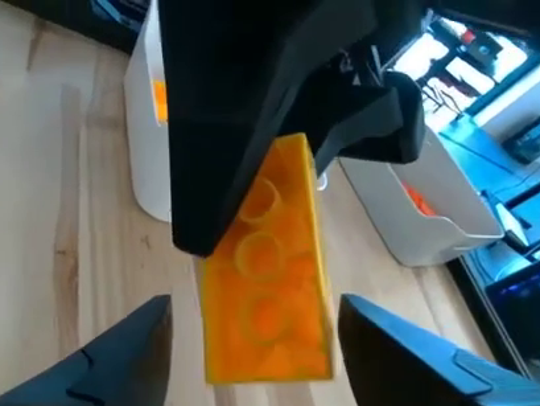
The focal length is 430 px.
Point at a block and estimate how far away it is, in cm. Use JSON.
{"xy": [267, 265], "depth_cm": 10.3}
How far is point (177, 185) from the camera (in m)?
0.099
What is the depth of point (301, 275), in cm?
10.1
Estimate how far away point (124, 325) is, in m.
0.085
